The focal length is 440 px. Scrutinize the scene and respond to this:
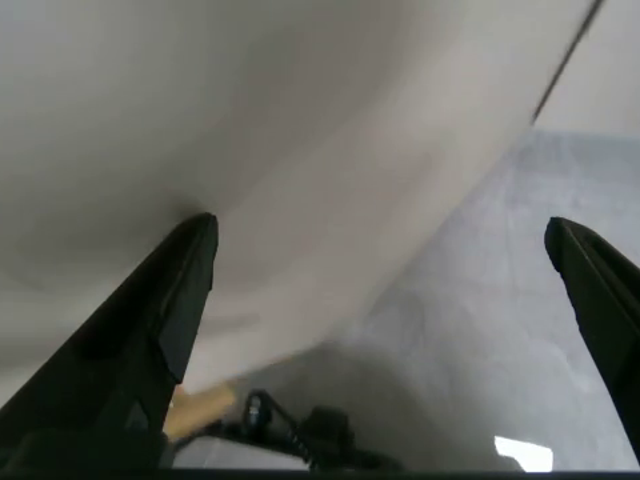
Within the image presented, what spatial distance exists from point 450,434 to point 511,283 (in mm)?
254

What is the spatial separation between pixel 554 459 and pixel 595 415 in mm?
88

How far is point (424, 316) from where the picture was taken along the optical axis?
2.301ft

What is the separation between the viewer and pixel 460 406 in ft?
2.174

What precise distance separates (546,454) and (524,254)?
0.980ft

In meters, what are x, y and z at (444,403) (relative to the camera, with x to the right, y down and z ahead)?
(0.197, 0.257, 0.670)

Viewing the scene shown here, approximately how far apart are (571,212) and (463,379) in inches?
12.37

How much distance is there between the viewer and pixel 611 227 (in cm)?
63.9

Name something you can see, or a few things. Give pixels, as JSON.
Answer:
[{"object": "pale door panel", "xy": [195, 120]}]

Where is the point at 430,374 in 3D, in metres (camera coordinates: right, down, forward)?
(0.177, 0.214, 0.684)

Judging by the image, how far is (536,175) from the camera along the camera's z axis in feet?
2.244

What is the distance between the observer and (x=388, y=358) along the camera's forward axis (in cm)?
70.9

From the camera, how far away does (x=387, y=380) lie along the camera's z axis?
0.703 meters

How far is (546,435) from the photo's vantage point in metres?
0.618

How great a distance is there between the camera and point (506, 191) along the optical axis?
2.281 ft
